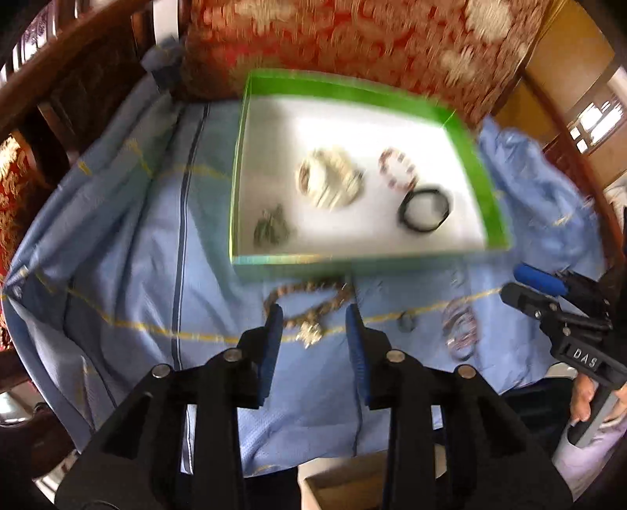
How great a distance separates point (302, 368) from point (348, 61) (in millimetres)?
308

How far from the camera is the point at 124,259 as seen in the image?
0.567ft

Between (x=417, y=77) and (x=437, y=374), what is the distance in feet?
0.977

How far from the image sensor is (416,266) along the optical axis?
21.6cm

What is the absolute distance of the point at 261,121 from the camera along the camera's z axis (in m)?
0.260

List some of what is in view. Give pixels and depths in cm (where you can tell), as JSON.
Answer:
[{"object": "blue cloth", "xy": [129, 243], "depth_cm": 18.0}, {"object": "red-and-white bead bracelet", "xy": [398, 168]}, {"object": "black band", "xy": [423, 209]}, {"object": "dark wooden chair", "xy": [59, 74]}, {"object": "green box", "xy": [353, 258], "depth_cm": 15.8}, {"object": "brownish bead necklace", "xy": [309, 302]}]

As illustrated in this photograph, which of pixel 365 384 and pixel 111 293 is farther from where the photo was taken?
pixel 111 293

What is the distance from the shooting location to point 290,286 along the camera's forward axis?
0.210 m

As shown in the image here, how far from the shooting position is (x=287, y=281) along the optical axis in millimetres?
210

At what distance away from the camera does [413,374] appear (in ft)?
0.216

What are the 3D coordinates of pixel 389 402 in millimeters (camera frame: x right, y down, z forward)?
(24, 47, 61)

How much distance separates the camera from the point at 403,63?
197mm

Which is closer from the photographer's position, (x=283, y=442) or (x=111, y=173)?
(x=111, y=173)

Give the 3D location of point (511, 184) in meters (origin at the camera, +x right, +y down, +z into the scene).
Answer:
(0.339, -0.112, 0.296)

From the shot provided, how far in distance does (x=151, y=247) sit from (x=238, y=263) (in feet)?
0.372

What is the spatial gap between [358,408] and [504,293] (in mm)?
160

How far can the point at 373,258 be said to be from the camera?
0.164 m

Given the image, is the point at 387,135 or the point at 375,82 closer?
the point at 375,82
